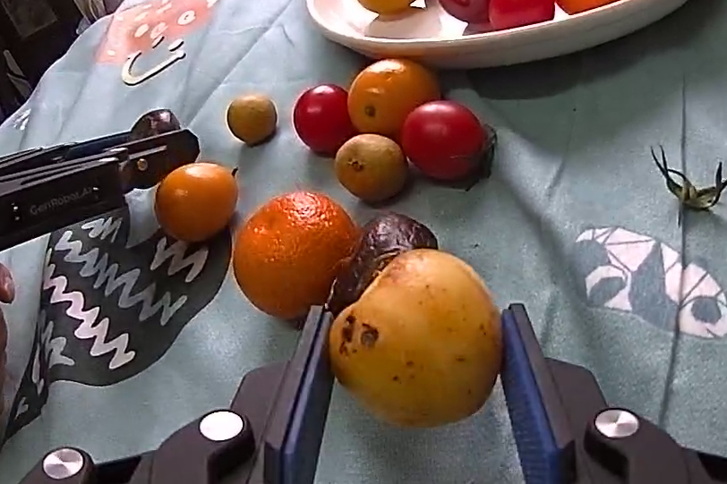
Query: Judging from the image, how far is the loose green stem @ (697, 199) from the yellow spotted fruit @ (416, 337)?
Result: Around 4.1 inches, point to point.
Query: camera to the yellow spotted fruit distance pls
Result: I'd estimate 3.9 inches.
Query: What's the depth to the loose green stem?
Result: That's 6.1 inches.
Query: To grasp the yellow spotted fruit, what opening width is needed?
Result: Close to 1.4 inches.
